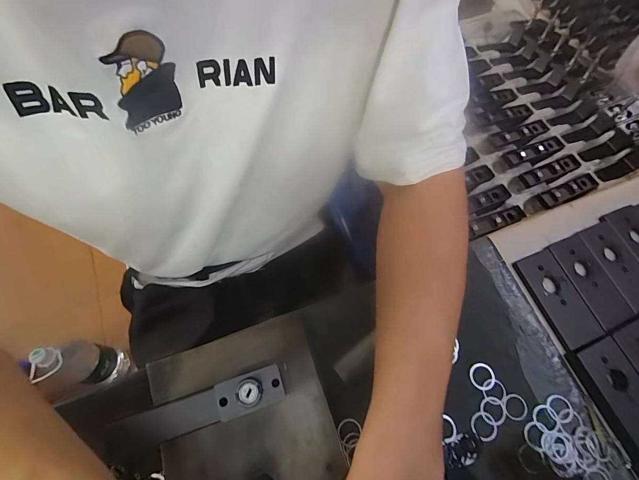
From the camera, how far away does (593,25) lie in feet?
3.40

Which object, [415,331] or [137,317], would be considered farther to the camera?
[137,317]

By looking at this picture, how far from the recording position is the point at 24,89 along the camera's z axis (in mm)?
182

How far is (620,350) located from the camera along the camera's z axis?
13.40 inches

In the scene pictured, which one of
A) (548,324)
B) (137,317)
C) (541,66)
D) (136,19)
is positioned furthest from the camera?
(541,66)

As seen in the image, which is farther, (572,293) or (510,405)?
(572,293)

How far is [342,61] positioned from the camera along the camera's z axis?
24.7 centimetres

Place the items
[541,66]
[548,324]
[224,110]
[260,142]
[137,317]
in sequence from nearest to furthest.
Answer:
[224,110]
[260,142]
[548,324]
[137,317]
[541,66]

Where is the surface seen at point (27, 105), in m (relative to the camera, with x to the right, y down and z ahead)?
(-0.166, -0.076, 0.189)

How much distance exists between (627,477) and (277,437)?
337 mm

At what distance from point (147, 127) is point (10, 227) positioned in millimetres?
439

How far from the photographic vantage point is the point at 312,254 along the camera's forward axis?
46.9 cm

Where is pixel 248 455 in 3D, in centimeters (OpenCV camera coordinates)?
(-6.2, 18.8, 28.7)

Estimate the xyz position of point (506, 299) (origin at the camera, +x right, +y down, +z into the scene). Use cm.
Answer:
(21.2, 6.7, 37.4)

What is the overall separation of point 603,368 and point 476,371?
12.6 cm

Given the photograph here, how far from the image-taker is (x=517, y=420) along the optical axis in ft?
1.07

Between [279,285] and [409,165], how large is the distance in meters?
0.27

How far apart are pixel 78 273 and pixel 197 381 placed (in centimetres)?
54.8

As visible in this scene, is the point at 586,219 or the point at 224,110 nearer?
the point at 224,110

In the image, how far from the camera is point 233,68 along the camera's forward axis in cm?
22.5

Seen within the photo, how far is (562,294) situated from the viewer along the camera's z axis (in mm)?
371

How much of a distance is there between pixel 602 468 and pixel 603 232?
25.9 centimetres

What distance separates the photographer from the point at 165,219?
31.8cm
